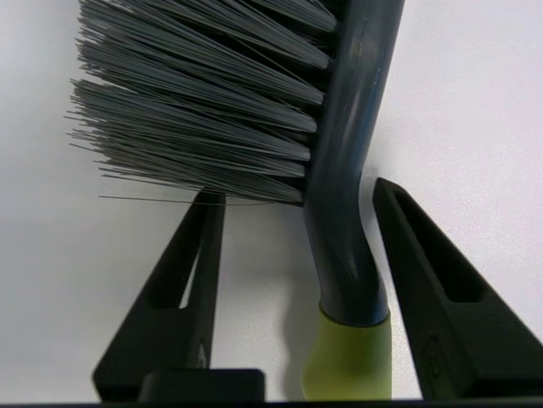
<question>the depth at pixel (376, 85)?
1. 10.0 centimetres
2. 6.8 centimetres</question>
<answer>1.</answer>
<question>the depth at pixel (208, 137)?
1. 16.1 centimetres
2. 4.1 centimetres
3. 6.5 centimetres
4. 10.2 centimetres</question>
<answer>4.</answer>
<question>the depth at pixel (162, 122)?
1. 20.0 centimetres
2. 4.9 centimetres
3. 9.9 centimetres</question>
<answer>3.</answer>
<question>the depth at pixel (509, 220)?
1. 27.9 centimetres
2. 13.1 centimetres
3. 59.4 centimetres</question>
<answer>2.</answer>
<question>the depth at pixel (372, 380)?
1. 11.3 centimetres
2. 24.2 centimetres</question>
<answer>1.</answer>
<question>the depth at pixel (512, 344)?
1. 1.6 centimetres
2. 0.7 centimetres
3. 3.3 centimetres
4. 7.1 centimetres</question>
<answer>4.</answer>
